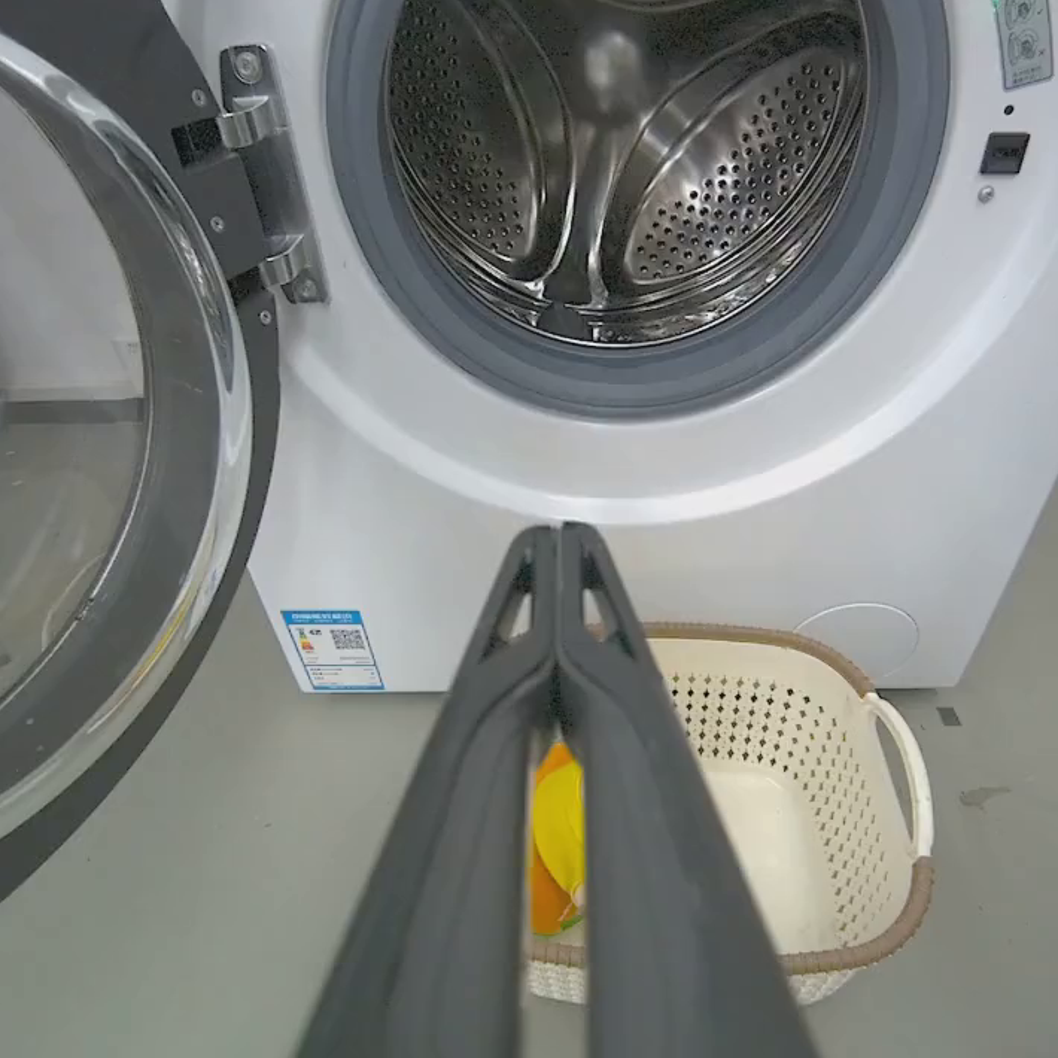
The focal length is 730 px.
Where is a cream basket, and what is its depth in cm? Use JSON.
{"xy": [780, 705], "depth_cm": 58.0}
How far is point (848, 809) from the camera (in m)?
0.519
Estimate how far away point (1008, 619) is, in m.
0.753
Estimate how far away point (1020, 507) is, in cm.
51.7
